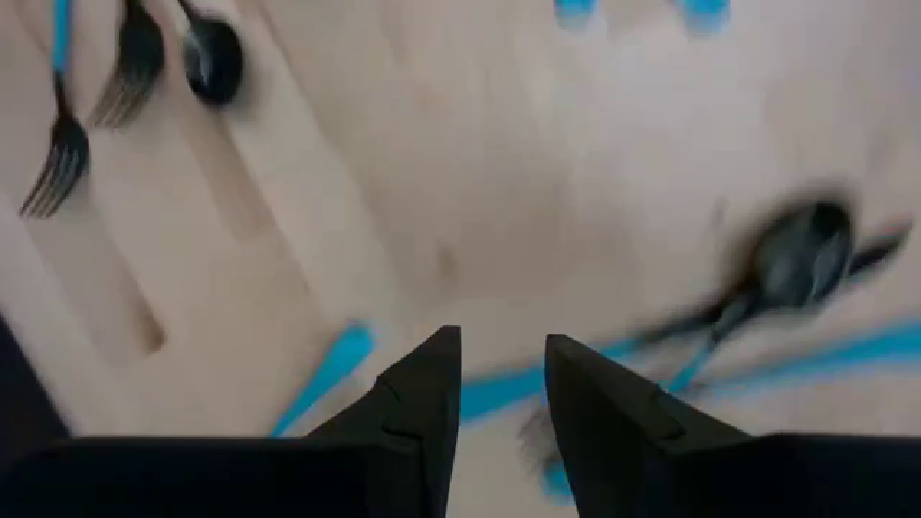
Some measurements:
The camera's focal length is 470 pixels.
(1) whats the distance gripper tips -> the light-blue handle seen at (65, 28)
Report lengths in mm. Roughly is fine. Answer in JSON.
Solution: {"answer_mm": 289}
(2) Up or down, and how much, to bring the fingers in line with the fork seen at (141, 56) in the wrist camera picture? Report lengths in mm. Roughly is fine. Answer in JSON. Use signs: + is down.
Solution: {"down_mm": -72}
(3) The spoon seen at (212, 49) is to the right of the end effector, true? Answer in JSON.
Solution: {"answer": false}
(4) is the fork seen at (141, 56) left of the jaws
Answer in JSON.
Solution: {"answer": true}
